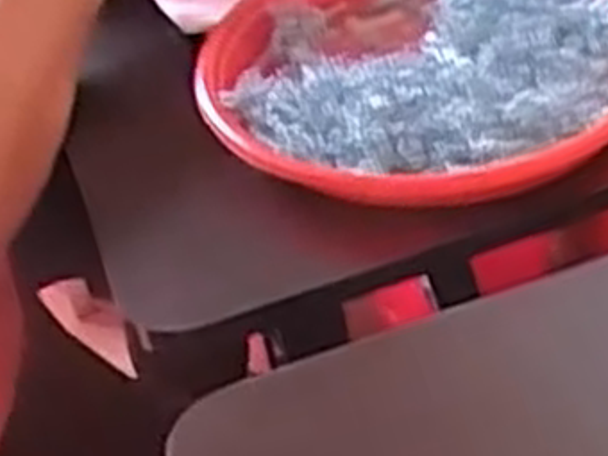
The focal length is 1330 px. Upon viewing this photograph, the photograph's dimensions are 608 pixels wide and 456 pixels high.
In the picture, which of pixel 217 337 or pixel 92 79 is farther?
pixel 92 79

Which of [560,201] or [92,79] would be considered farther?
[92,79]

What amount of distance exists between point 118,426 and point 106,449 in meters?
0.02

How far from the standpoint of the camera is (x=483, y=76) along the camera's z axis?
648 mm

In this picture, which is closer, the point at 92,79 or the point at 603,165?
the point at 603,165

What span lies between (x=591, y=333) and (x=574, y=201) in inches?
3.71

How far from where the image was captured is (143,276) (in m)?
0.65

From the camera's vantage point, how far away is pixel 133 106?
731mm

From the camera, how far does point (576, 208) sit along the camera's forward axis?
2.039 feet

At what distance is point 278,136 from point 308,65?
50 mm

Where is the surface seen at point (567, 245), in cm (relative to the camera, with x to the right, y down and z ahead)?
(12.6, 0.9, 62.9)

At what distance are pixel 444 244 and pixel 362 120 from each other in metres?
0.08

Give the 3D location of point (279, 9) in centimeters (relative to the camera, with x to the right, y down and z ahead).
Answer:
(-1.3, -12.3, 75.9)

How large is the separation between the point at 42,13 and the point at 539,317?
0.34 meters

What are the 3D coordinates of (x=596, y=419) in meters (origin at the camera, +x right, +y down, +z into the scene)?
(0.117, 0.077, 0.523)

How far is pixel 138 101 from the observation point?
73.2 cm

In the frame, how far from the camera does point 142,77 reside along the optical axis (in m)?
0.75

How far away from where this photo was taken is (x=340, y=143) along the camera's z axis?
2.107ft

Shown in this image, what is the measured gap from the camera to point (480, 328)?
545 mm

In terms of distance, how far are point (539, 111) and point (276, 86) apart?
0.14 metres

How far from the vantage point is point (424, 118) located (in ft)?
2.08
